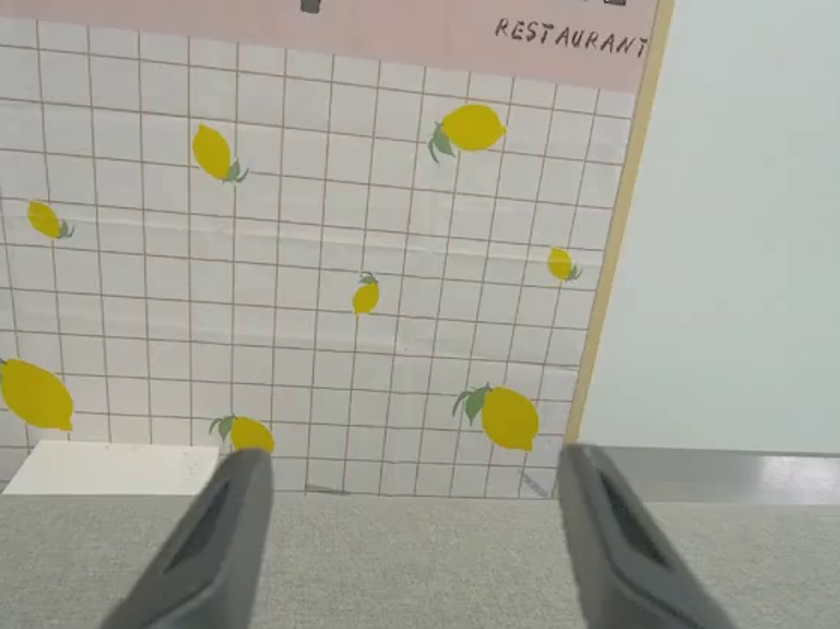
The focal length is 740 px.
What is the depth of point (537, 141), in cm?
83.5
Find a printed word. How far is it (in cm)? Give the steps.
Pixel: (541, 33)
Endpoints: (496, 26), (645, 46)
Size in pixels = sqrt((645 - 496)^2 + (46 - 26)^2) = 150 px
Real size: about 16.9 cm
Distance = focal length * real size / size in pixels = 740 * 16.9 / 150 = 83.4 cm
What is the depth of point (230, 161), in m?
0.81
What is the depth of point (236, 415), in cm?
93.4
